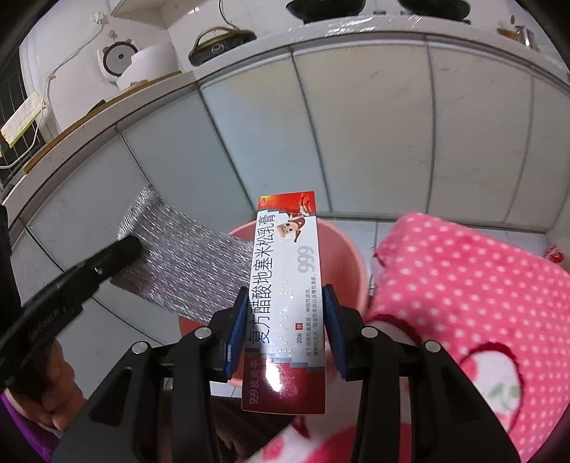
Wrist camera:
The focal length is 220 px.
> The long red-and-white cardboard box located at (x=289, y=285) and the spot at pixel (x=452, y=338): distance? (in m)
0.160 metres.
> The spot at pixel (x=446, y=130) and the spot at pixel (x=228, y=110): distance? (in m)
0.742 metres.
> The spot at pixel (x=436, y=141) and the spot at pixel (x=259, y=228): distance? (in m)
0.677 metres.
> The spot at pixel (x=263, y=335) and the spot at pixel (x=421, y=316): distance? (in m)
0.148 metres.
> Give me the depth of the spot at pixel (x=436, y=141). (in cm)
51.3 centimetres.
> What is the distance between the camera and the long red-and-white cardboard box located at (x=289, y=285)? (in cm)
10.9 centimetres.
